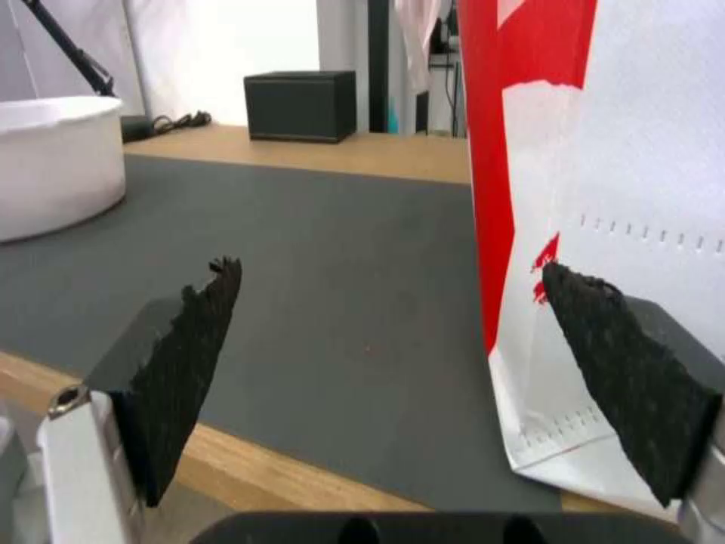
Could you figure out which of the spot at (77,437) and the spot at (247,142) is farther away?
Looks like the spot at (247,142).

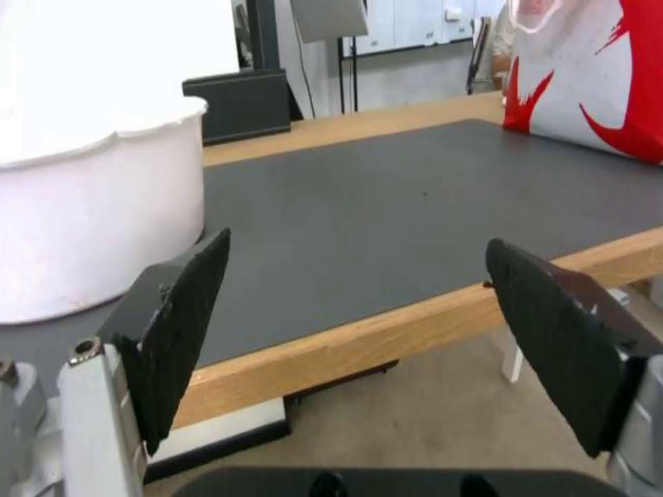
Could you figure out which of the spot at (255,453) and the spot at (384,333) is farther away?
Looks like the spot at (255,453).

